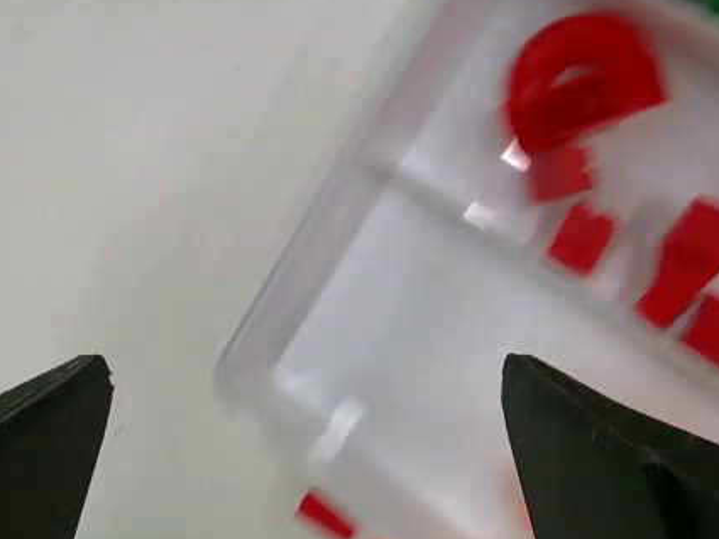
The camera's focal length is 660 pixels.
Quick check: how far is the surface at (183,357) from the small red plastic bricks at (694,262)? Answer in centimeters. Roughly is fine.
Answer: About 21 centimeters apart.
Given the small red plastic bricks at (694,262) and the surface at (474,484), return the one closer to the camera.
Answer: The small red plastic bricks at (694,262) is nearer.
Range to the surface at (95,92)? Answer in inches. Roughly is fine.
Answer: It's about 12 inches away.
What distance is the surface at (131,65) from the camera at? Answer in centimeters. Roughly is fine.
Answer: 30 centimeters, roughly.
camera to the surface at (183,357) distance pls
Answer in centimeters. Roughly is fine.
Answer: Maybe 29 centimeters.
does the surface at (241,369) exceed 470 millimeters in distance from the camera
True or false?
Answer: false
